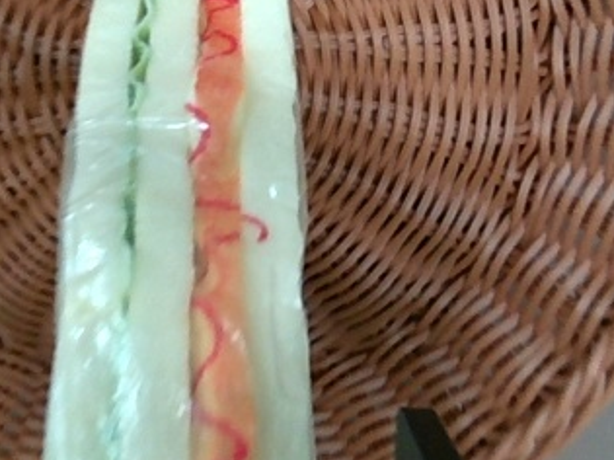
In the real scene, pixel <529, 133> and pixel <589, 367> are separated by 0.069 metres, point to point.
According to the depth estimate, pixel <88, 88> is 0.164 metres from the camera.
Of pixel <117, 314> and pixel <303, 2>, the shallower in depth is pixel <117, 314>.
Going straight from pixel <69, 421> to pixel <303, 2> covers 0.132 metres.
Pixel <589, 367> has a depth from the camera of 0.209 metres.
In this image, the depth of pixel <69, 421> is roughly 0.142 metres.
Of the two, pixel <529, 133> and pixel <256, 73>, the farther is pixel <529, 133>.
